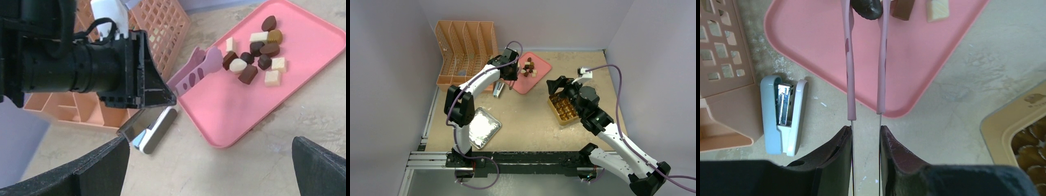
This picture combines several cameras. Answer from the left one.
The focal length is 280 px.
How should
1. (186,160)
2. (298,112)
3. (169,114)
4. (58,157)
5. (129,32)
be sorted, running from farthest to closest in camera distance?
(58,157)
(169,114)
(186,160)
(298,112)
(129,32)

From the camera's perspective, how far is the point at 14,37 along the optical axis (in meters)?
0.278

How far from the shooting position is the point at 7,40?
27.7 centimetres

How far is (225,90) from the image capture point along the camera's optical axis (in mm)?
530

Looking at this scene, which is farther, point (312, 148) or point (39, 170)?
point (39, 170)

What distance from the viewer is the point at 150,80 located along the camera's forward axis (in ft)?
1.259

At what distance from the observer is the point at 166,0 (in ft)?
2.080

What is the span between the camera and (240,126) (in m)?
0.471

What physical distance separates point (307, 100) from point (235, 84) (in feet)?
0.454

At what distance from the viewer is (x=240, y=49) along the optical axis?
565 mm

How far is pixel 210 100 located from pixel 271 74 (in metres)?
0.125

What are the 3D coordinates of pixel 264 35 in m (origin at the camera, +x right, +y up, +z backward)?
(0.179, 0.122, -0.531)

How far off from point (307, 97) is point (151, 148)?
11.78 inches

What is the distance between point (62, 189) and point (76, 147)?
2.067 feet

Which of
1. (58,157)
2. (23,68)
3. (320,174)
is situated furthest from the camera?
(58,157)

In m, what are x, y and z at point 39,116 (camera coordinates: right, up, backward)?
(-0.332, -0.048, -0.750)

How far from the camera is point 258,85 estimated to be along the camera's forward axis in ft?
1.621

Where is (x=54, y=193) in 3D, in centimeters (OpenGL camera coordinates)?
(-3.4, -2.8, -8.4)

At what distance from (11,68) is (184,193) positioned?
12.24 inches

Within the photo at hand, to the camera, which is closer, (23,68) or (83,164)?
(83,164)

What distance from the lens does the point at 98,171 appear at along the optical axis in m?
0.114

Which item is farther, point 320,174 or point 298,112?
point 298,112
